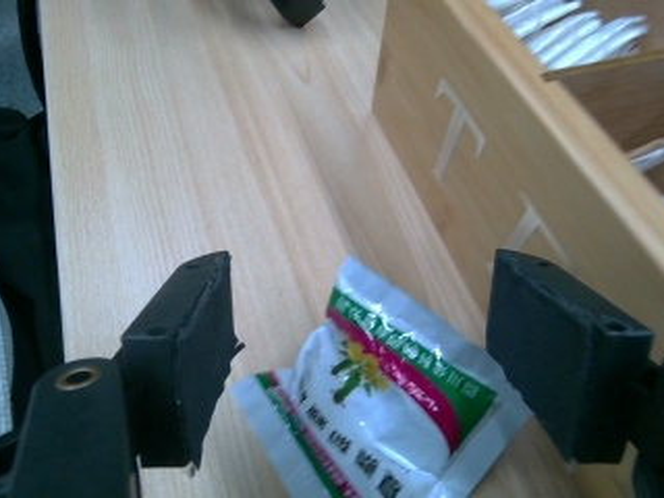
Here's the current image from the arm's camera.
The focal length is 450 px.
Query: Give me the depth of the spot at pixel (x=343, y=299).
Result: 5.5 inches.
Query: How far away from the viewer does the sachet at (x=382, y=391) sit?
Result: 5.3 inches.
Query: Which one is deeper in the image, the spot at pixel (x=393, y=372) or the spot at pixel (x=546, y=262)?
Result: The spot at pixel (x=393, y=372).
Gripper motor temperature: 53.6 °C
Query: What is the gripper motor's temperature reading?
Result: 53.6 °C
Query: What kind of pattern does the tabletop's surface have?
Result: It has a light wood grain with streaks running along it.
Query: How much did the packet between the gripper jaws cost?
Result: The photo can't tell us what the packet cost.
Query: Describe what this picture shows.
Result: Two black gripper jaws are on either side of a white, green and magenta packet with a yellow flower printed on it, lying on a wooden surface beside a wooden box that holds white packets.
